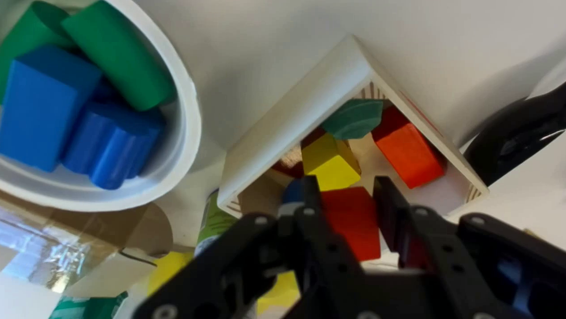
<question>What is the depth value of the table at column 265, row 26? Use centimetres. Round it. Write numbers in words.</question>
<answer>twenty centimetres</answer>
<question>Okay, the box at column 296, row 113 versus the red block at column 351, row 222: which one's closer to the camera?</question>
<answer>the red block</answer>
<question>how far away is the spot at column 197, row 25 from the camera in this shot
Use centimetres. Round it. Write numbers in words.</question>
<answer>twenty centimetres</answer>
<question>Not the pixel distance, the real one: how far is the red block at column 351, row 222 from the table at column 265, row 26? Use centimetres. Round it. Write numbers in words.</question>
<answer>thirteen centimetres</answer>
<question>Let me check the distance from the spot at column 534, row 144 to the box at column 296, row 113. Use centimetres. Round it. Write numbers in words.</question>
<answer>eighteen centimetres</answer>
<question>Please compare the spot at column 327, row 222 and the spot at column 24, row 234 and say which is nearer to the camera.</question>
<answer>the spot at column 327, row 222</answer>
